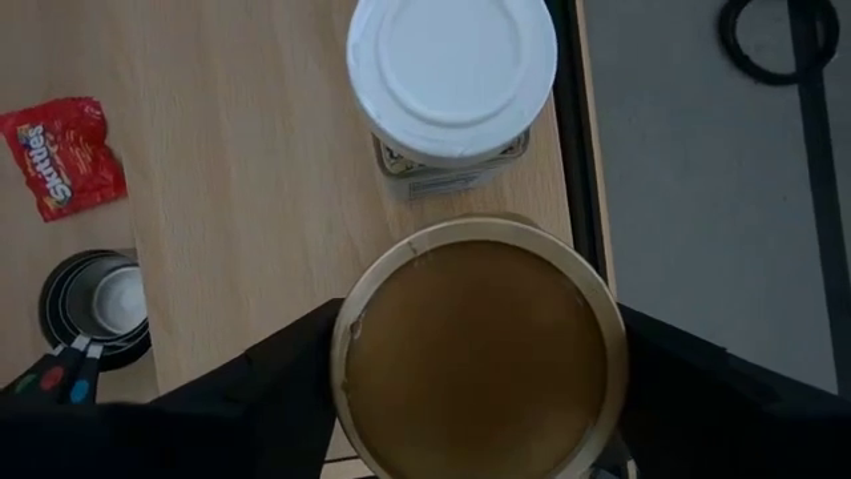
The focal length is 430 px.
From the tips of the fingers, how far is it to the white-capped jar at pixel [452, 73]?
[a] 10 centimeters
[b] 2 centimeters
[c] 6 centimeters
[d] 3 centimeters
c
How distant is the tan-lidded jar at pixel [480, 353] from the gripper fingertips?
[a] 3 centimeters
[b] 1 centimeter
a
